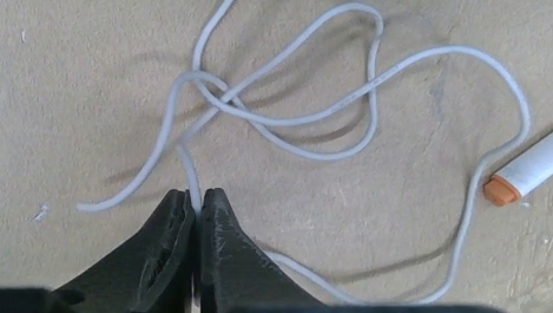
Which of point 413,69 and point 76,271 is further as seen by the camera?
point 413,69

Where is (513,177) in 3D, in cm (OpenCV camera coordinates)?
(9.2, 0.8, 20.9)

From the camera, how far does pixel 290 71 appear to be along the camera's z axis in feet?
0.60

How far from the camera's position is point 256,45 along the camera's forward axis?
0.18 metres

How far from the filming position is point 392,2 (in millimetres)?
190

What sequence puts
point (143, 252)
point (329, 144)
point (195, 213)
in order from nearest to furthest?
point (143, 252)
point (195, 213)
point (329, 144)

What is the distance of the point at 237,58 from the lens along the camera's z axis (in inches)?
6.95

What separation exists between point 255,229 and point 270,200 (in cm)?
1.2

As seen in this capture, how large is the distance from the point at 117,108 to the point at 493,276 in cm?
16.9

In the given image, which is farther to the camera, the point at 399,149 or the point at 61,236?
the point at 399,149

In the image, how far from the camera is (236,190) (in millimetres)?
185

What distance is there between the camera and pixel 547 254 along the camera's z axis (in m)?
0.23

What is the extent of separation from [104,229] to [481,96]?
153 mm

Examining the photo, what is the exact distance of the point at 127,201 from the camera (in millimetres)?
175

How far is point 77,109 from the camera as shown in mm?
164

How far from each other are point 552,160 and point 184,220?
0.531 ft

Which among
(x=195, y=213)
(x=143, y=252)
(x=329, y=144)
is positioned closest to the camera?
(x=143, y=252)

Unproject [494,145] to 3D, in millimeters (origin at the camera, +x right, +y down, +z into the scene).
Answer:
(87, -5, 214)

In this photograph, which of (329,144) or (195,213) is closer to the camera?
(195,213)

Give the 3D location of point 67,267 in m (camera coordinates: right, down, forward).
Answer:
(-0.073, 0.038, 0.173)

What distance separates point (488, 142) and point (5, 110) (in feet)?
0.60

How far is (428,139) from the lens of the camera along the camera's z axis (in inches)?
8.06
